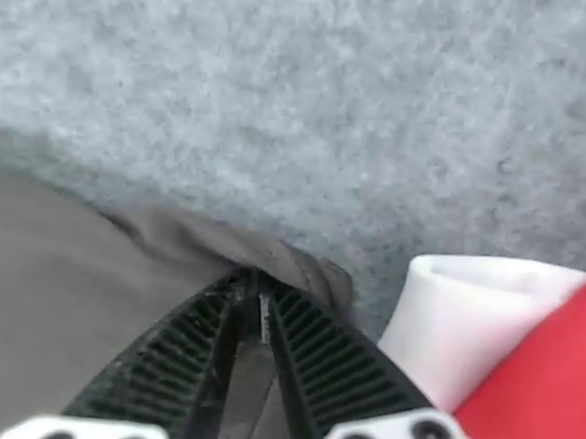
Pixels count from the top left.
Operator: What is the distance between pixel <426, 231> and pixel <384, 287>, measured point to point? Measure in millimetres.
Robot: 19mm
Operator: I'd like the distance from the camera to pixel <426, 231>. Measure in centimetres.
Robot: 11.6cm
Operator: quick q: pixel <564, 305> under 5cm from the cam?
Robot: no
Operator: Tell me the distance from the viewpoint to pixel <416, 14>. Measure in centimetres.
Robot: 9.7cm
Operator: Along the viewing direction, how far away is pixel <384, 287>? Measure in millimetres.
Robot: 123mm
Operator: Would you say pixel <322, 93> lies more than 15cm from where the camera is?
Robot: no
